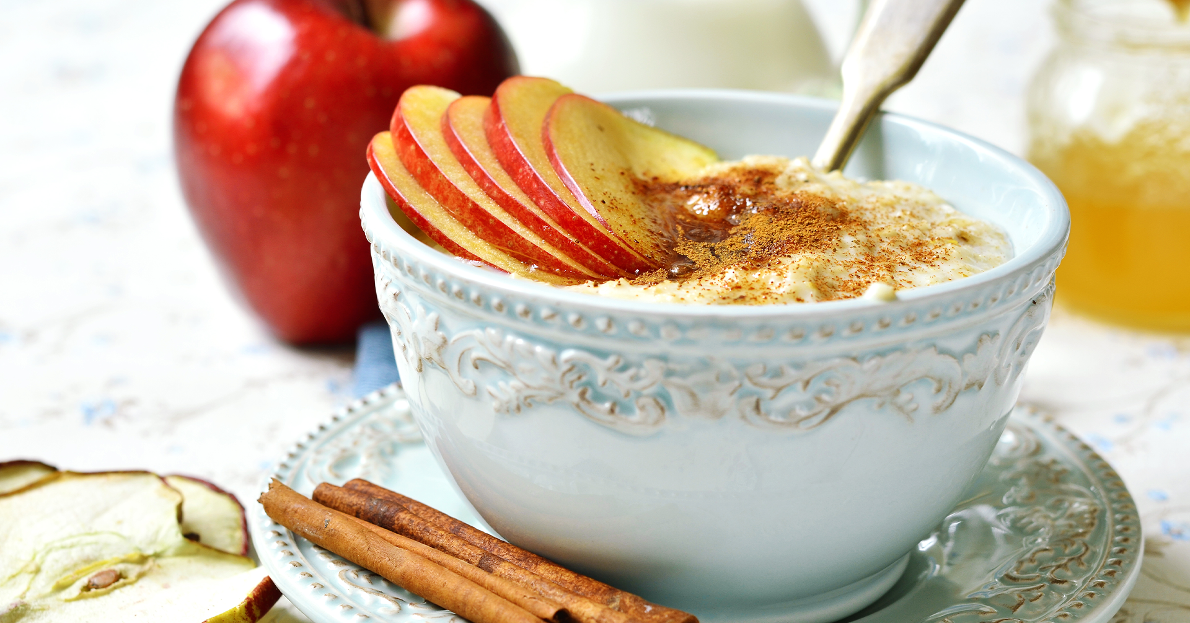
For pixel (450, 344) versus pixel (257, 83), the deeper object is pixel (257, 83).
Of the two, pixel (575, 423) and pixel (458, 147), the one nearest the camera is pixel (575, 423).
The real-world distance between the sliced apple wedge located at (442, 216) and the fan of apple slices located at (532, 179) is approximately 2 centimeters.
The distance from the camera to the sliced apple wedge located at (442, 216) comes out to 30 centimeters.
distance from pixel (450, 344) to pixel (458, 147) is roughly 5 centimeters
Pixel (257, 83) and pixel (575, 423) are 18 centimeters apart.
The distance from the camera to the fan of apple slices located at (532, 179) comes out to 30 centimeters.
